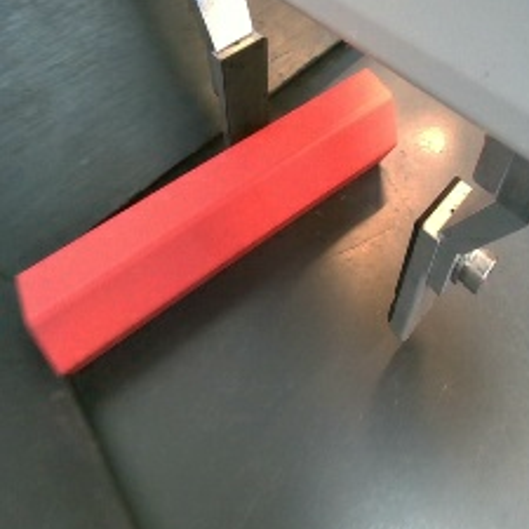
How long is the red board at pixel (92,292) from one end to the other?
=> Approx. 0.147 meters
